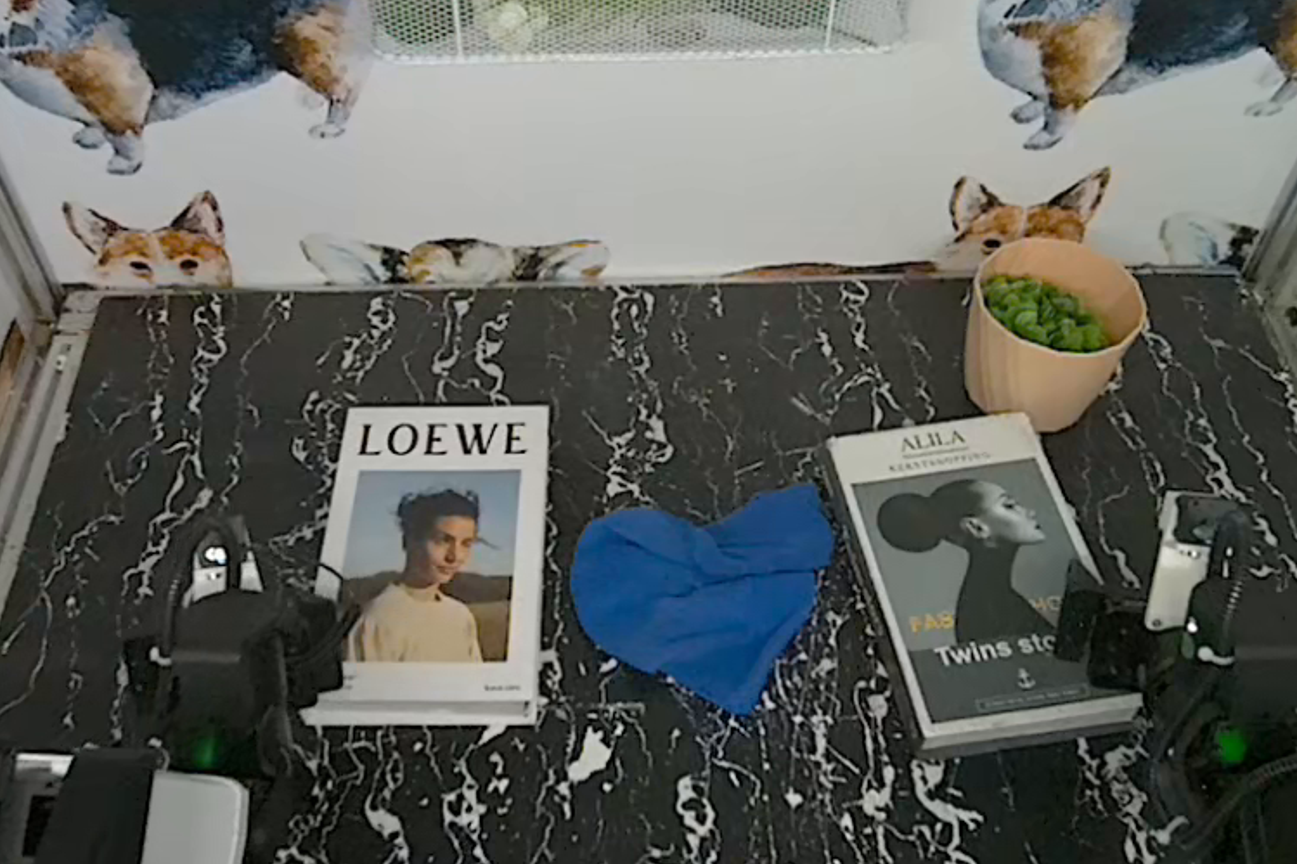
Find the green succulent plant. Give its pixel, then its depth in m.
(1045, 312), 1.062 m
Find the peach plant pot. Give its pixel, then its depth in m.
(1051, 324), 1.057 m
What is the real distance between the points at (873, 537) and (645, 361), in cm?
28.6
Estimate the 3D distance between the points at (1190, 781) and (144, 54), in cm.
94.3
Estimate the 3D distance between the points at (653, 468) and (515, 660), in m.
0.241
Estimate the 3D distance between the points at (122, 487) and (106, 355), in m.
0.164
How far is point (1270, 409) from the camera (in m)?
1.148
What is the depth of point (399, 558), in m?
1.001
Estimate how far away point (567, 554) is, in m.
1.035
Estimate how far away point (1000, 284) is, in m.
1.090
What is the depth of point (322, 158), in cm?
116.4
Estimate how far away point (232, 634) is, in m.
0.742
